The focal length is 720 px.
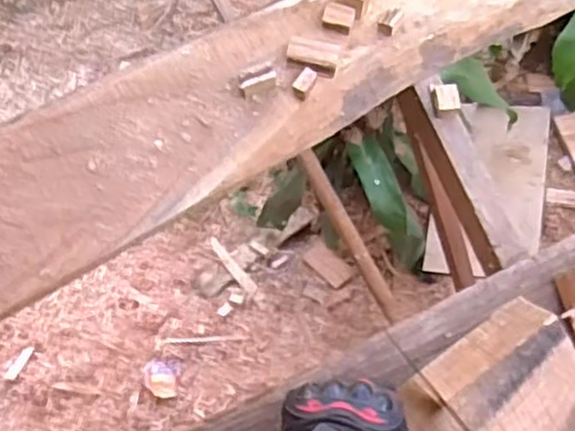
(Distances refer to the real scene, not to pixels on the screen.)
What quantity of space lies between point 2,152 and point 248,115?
257 mm

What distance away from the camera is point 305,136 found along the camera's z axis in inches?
30.43

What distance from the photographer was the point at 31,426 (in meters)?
1.38

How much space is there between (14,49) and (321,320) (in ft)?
4.52

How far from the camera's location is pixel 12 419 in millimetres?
1395

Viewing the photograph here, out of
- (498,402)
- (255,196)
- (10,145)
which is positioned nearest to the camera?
(498,402)

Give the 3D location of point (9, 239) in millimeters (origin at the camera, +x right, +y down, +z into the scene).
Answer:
(-278, 24, 738)

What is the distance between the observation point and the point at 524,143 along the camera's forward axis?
150.6cm

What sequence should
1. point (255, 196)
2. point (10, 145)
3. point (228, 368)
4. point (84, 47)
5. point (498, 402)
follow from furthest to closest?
point (84, 47), point (255, 196), point (228, 368), point (10, 145), point (498, 402)

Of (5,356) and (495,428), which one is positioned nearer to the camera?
(495,428)

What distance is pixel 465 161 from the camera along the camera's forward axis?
30.55 inches

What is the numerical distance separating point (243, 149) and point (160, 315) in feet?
2.92

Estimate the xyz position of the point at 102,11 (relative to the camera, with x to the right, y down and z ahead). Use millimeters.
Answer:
(-589, -653, 2299)

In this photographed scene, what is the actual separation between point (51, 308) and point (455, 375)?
1263 millimetres

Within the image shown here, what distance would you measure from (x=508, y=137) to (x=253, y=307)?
65.8 cm

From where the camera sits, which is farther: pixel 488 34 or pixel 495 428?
pixel 488 34

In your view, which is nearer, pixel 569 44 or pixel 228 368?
pixel 569 44

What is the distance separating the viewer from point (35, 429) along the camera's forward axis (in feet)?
4.50

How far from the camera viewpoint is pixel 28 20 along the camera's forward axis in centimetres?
226.4

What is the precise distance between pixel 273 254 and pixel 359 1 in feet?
3.01

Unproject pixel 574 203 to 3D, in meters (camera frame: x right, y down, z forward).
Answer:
(0.588, -0.025, 1.438)

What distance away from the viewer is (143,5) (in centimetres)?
228.8

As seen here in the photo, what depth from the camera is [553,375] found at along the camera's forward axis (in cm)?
60.2
